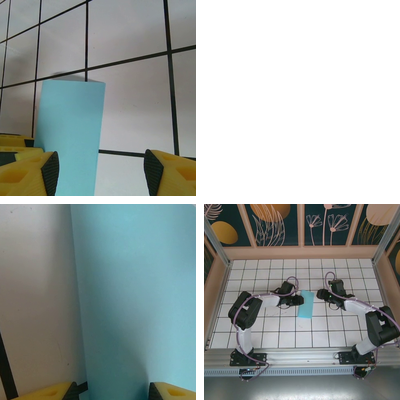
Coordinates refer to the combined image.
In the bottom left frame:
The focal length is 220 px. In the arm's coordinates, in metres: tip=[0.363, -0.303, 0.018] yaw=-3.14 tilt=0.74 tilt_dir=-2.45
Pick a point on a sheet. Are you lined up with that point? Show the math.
Sheet: at (138, 289)
Going straight down, the gripper lands at: (112, 391)
Offset right in the image: about 0.015 m
Offset up in the image: about 0.045 m
Image right, in the arm's axes = (cos(yaw), sin(yaw)) = (cos(-3.14), sin(-3.14)) = (-1.000, -0.002)
Image up, in the arm's axes = (-sin(yaw), cos(yaw)) = (0.002, -1.000)
Move = offset right * image right + offset up * image up = 0.015 * (-1.000, -0.002) + 0.045 * (0.002, -1.000) = (-0.015, -0.045) m
New position = tip + move = (0.363, -0.303) + (-0.015, -0.045) = (0.348, -0.348) m
Distance to move = sqrt((-0.015)^2 + (-0.045)^2) = 0.047 m
Lined up (within 0.02 m)? 0.047 >= 0.02, so no
